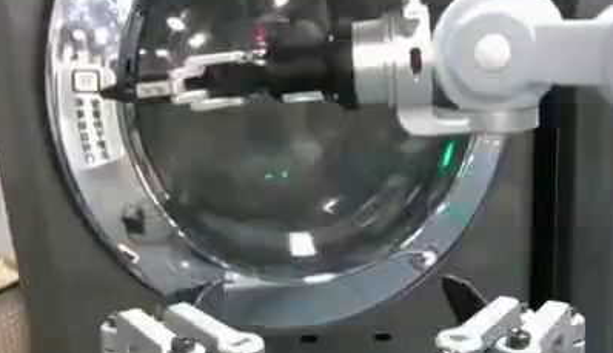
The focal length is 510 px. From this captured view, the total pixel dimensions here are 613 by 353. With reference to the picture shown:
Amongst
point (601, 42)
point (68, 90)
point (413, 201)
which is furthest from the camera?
point (413, 201)

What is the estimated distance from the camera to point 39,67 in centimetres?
52.5

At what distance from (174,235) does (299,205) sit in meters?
0.166

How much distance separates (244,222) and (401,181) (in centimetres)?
21.2

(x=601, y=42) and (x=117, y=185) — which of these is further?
(x=117, y=185)

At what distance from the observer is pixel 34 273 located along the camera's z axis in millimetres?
569

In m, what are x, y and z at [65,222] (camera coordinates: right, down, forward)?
(-0.263, 0.050, 0.559)

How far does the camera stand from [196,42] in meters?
0.562

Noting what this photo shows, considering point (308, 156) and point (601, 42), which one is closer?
point (601, 42)

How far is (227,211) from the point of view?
0.620 metres

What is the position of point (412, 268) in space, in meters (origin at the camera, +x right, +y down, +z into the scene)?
(0.144, 0.125, 0.690)

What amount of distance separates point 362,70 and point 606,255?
629 millimetres

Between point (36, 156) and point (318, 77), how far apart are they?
34.6 cm

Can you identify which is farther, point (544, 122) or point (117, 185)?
point (544, 122)

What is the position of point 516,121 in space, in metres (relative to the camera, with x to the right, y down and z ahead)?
(0.148, -0.039, 0.354)

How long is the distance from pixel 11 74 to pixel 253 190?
0.949 ft

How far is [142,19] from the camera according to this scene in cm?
50.4

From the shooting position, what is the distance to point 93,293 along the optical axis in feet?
1.883

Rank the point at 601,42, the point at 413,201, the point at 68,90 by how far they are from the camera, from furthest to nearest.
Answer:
1. the point at 413,201
2. the point at 68,90
3. the point at 601,42

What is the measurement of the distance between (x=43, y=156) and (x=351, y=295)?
15.81 inches

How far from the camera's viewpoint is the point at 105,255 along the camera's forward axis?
570mm

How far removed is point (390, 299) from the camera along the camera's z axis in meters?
0.692

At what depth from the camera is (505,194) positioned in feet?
2.509
